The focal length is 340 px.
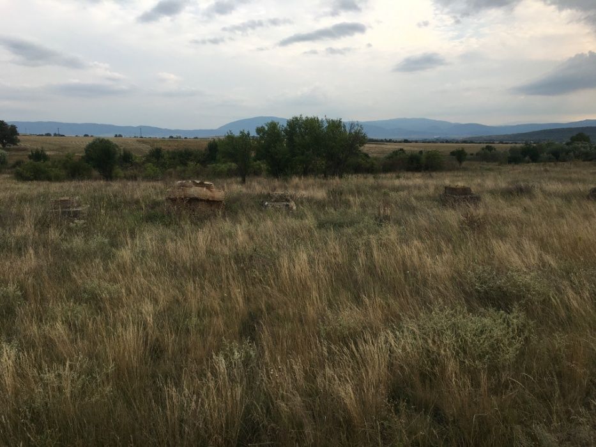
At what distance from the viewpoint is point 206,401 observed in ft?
6.67

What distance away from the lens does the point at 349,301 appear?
3.59m

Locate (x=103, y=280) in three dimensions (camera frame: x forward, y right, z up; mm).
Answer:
(4406, -2488, -724)

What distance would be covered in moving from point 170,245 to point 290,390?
14.2 ft

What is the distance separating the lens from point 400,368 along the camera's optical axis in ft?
8.11

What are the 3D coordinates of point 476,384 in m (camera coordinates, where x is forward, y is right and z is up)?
(2.25, 1.17, -1.05)

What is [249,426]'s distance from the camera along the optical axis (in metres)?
2.05

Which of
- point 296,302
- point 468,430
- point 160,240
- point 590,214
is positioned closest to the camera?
point 468,430

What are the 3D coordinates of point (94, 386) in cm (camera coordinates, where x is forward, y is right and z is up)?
(227, -134, -107)

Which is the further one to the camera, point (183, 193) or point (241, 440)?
point (183, 193)

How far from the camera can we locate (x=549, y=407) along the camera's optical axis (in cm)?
207

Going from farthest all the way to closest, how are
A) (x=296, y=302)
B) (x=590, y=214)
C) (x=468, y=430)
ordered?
(x=590, y=214) → (x=296, y=302) → (x=468, y=430)

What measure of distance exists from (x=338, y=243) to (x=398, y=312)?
106 inches

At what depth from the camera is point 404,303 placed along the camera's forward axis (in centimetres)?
344

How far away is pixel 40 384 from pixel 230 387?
1.23m

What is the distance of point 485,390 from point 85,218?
9.42 m

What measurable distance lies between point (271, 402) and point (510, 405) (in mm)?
1441

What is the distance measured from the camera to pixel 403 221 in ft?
25.6

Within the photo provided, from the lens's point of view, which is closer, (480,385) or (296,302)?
(480,385)

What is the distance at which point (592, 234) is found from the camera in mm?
5625

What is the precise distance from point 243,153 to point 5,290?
2333 cm

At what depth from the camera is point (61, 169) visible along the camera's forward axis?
34031mm

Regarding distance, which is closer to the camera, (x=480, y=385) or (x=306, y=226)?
(x=480, y=385)
